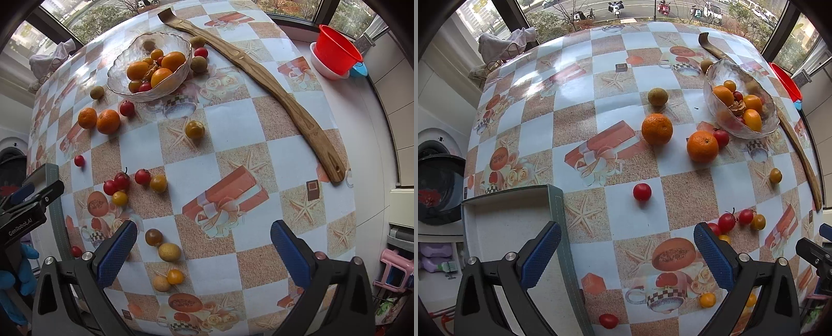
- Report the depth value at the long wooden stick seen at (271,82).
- Approximately 17.5 cm.
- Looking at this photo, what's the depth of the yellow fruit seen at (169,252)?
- Approximately 16.9 cm.
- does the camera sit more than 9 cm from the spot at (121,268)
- Yes.
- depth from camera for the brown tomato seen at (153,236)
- Approximately 17.7 cm.
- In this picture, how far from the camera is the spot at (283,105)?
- Approximately 17.7 cm.
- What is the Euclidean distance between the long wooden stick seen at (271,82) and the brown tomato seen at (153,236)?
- Approximately 25.3 cm.
